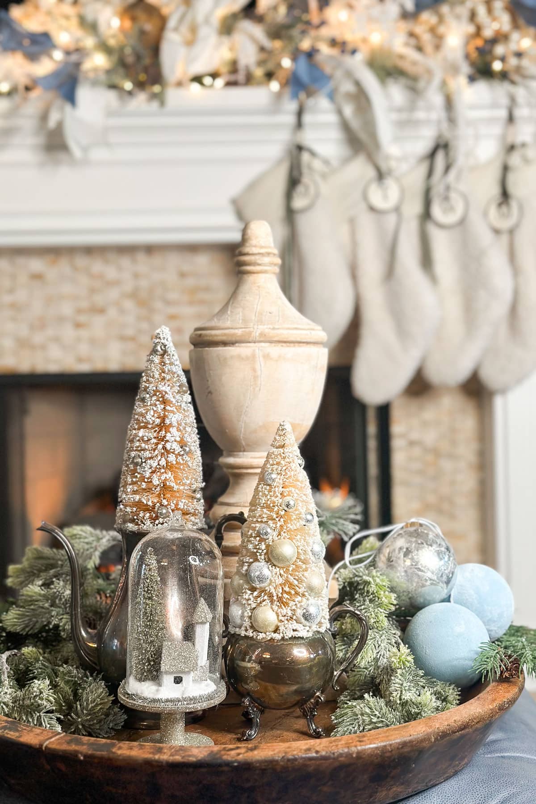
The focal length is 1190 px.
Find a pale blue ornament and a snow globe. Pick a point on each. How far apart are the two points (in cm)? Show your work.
Pale blue ornament: at (446, 642), depth ≈ 102.1 cm
Snow globe: at (174, 629), depth ≈ 92.7 cm
Offset in the image plane ≈ 22.8 cm
Depth offset = 102.1 - 92.7 = 9.4 cm
Total distance = √(offset in the image plane² + depth offset²) = √(22.8² + 9.4²) = 24.7 cm
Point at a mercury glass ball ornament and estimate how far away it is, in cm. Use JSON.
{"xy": [417, 566], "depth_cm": 108.5}
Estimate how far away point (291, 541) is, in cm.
95.6
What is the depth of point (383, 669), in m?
1.00
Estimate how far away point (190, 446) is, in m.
1.02
